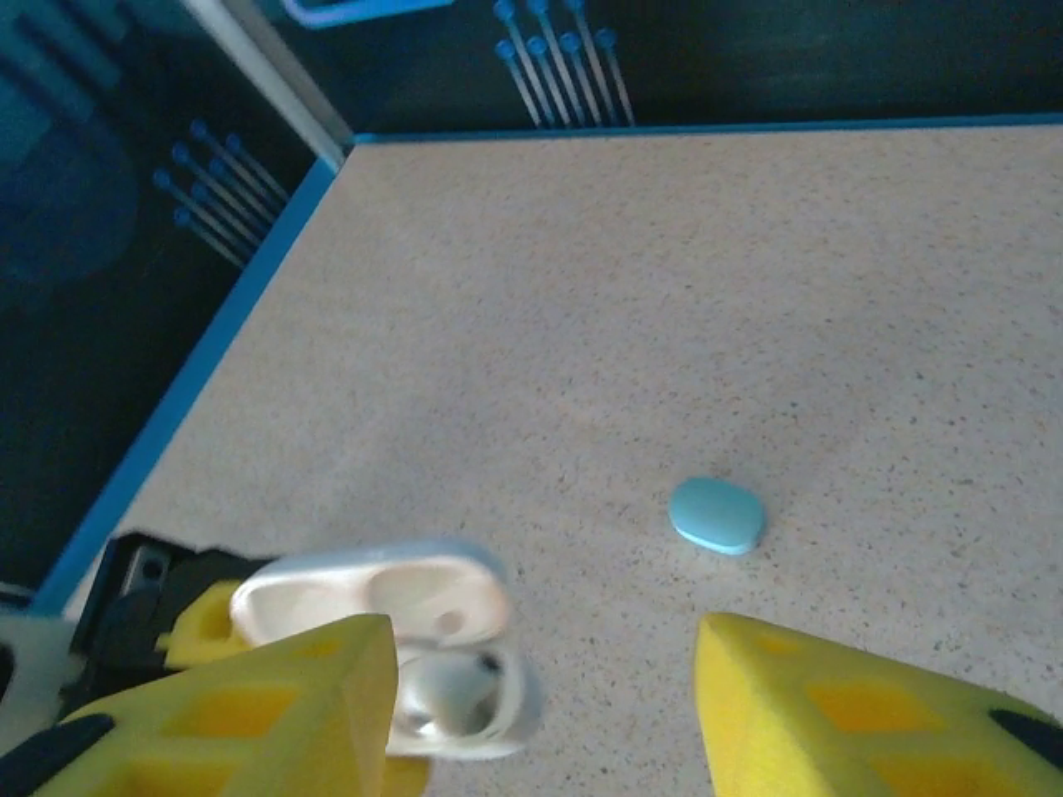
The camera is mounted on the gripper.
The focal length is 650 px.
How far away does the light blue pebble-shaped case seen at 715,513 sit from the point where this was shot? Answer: 40.1 cm
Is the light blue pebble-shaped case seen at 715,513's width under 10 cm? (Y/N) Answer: Y
